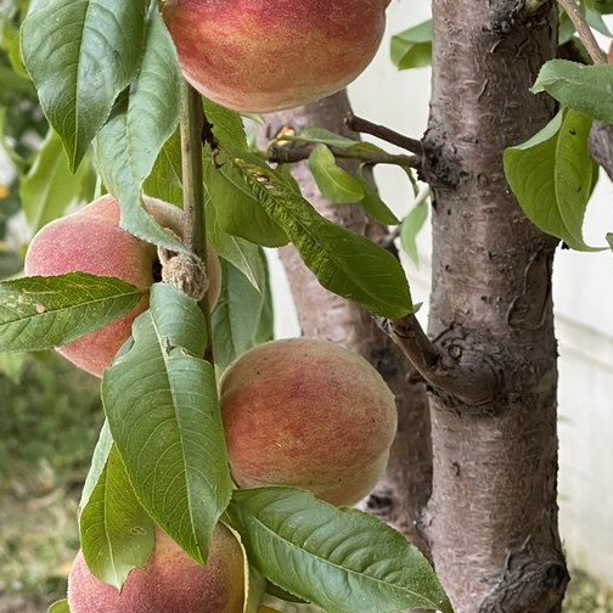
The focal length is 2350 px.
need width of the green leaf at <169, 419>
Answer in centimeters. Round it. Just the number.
3
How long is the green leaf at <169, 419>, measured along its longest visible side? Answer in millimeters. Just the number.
83
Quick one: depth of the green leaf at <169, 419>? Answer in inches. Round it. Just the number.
28
